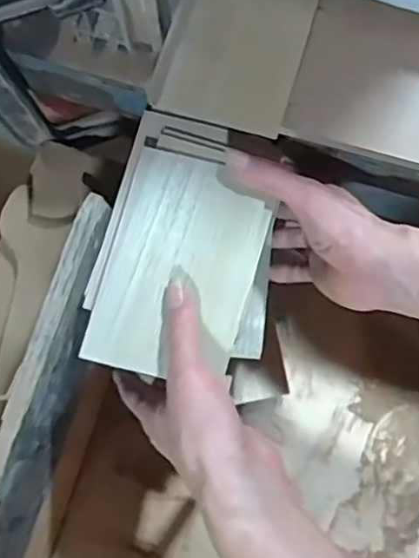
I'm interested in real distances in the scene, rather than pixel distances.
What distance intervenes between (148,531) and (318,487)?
0.169 metres

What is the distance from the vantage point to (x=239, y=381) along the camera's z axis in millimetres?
561

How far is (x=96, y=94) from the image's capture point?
53.9 cm

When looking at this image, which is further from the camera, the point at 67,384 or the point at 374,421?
the point at 374,421

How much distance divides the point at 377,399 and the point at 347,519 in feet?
0.386

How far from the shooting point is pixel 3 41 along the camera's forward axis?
512 millimetres

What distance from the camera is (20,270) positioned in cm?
57.0

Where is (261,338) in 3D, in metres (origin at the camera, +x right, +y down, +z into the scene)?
(0.040, 0.045, 0.501)

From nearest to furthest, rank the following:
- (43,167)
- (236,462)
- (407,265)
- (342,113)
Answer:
(236,462) < (407,265) < (342,113) < (43,167)

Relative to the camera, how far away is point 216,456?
1.267ft

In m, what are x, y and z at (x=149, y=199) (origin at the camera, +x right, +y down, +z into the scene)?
(-0.043, -0.058, 0.462)

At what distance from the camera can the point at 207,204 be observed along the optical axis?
0.465 m

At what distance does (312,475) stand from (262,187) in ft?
1.064

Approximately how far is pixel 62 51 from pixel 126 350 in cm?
25.6

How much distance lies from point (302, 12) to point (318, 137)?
10.8 centimetres

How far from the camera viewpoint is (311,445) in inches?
25.73

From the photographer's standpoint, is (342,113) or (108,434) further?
(108,434)

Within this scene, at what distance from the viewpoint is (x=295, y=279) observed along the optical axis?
1.902 feet

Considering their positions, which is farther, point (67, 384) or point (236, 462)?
point (67, 384)

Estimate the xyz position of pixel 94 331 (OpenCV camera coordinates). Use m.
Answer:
(-0.078, 0.035, 0.444)

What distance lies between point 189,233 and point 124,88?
14.1 cm

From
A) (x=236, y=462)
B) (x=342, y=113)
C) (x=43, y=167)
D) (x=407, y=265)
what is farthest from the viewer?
(x=43, y=167)

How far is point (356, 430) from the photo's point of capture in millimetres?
650
